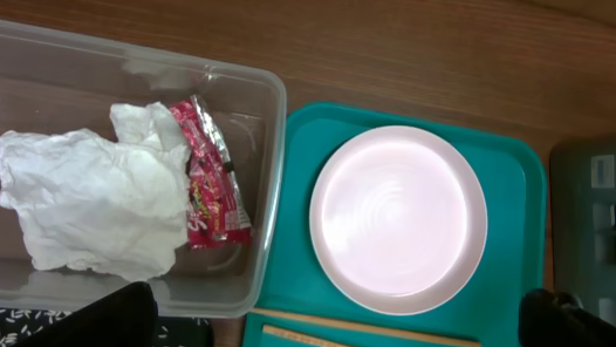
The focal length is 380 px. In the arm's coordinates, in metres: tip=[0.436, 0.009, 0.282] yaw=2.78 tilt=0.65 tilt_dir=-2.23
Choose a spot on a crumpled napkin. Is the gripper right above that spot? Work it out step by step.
Crumpled napkin: pixel (81, 196)
Spot straight below the gripper: (273, 248)
Error right in the image ~ -0.167 m
Error up in the image ~ 0.045 m
Image right, in the arm's axes = (cos(yaw), sin(yaw)) = (cos(2.78), sin(2.78)) = (-0.935, 0.354)
Image up, in the arm's axes = (-sin(yaw), cos(yaw)) = (-0.354, -0.935)
Move = error right * image right + error up * image up = -0.167 * (-0.935, 0.354) + 0.045 * (-0.354, -0.935) = (0.140, -0.101) m
Goal = tip + move = (0.436, 0.009) + (0.140, -0.101) = (0.576, -0.092) m
Length of the move = sqrt(0.140**2 + (-0.101)**2) = 0.173 m
Lined up (within 0.02 m)? 0.173 >= 0.02, so no
